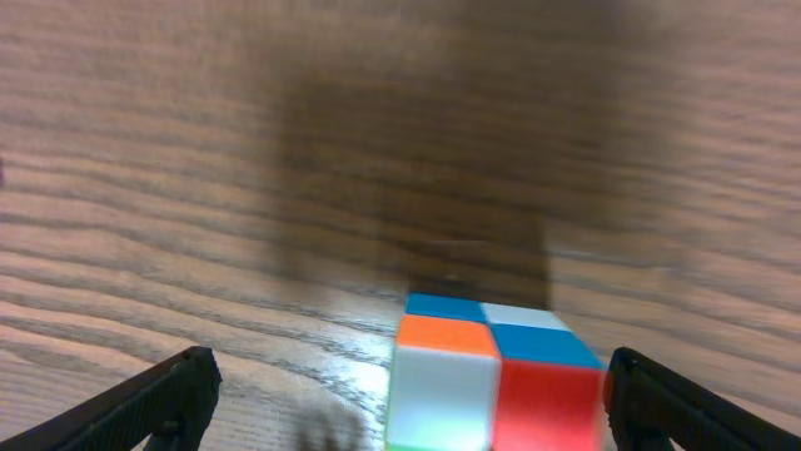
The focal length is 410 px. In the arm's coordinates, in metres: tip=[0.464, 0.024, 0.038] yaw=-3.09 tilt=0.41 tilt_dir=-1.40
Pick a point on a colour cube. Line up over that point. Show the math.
Colour cube: pixel (496, 380)
Going straight down, the gripper lands at: (399, 368)
Error right in the image ≈ 0.023 m
Error up in the image ≈ -0.002 m
Image right, in the arm's axes = (cos(yaw), sin(yaw)) = (cos(-3.09), sin(-3.09)) = (-0.999, -0.052)
Image up, in the arm's axes = (-sin(yaw), cos(yaw)) = (0.052, -0.999)
Move = error right · image right + error up · image up = 0.023 · (-0.999, -0.052) + (-0.002) · (0.052, -0.999) = (-0.023, 0.001) m
Target = tip + move = (0.464, 0.024) + (-0.023, 0.001) = (0.441, 0.025) m
Distance to move = √((-0.023)² + 0.001²) = 0.023 m
Lined up already (within 0.02 m)? 0.023 ≥ 0.02, so no
